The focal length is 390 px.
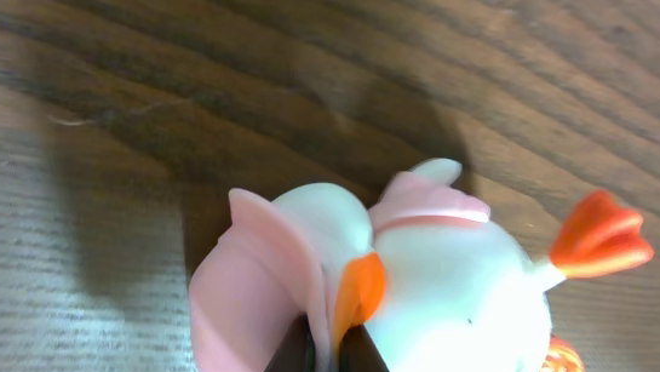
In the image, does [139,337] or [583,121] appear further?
[583,121]

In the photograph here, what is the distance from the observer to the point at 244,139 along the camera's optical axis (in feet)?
0.355

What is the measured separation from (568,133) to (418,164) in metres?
0.065

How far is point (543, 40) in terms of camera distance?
5.32 inches

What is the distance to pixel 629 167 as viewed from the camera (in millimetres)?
167

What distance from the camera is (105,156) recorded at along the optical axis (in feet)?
0.319

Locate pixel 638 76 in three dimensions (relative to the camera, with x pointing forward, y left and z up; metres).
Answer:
(0.155, -0.120, 0.042)

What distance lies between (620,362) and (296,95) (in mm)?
219

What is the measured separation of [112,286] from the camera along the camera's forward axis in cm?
10.5

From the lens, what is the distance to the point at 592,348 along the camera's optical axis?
0.191 m

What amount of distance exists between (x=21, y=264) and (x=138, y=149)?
0.042 meters

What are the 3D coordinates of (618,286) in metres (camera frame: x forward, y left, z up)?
(0.185, -0.136, -0.047)

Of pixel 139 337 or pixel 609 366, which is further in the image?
pixel 609 366

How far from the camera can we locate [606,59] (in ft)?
0.483

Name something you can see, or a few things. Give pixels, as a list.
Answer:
- white-and-pink toy (446, 282)

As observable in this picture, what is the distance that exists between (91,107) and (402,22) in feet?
0.284

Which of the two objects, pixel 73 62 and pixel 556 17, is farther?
pixel 556 17

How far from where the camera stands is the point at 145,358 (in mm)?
113
